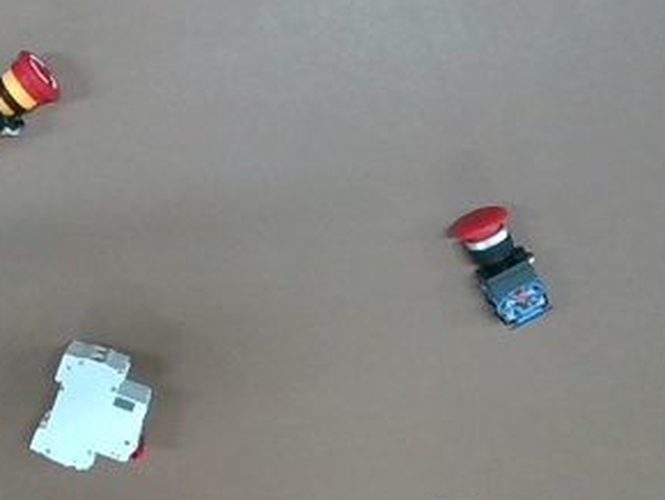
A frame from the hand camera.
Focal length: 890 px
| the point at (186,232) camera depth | 61.3 cm |
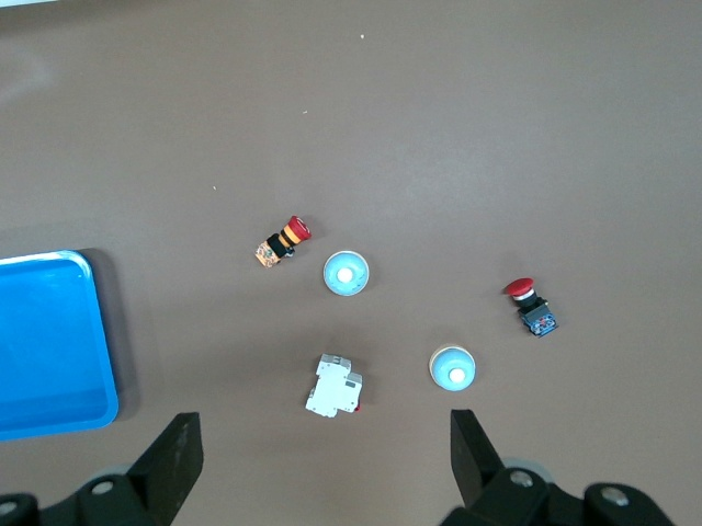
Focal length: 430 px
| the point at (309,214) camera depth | 60.2 cm |
